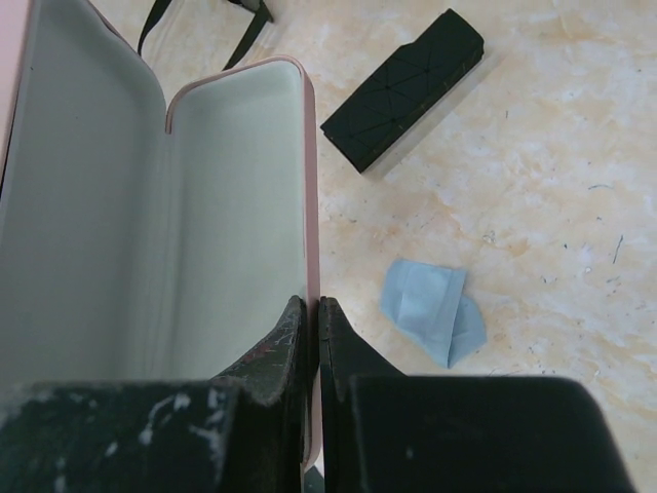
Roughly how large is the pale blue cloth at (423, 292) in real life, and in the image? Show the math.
Actual size ≈ 10.5 cm
Opposite edges: (392, 265), (481, 343)
Size in the image = sqrt((481 - 392)^2 + (343 - 265)^2) = 118 px
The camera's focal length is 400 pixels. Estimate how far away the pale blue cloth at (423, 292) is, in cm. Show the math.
Depth = focal length * actual size / size in the image = 400 * 10.5 / 118 = 35.6 cm
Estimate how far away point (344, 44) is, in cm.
43.4
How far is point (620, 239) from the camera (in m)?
0.332
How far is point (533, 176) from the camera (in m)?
0.359
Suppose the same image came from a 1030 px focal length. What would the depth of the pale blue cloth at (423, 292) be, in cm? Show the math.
Depth = focal length * actual size / size in the image = 1030 * 10.5 / 118 = 91.7 cm
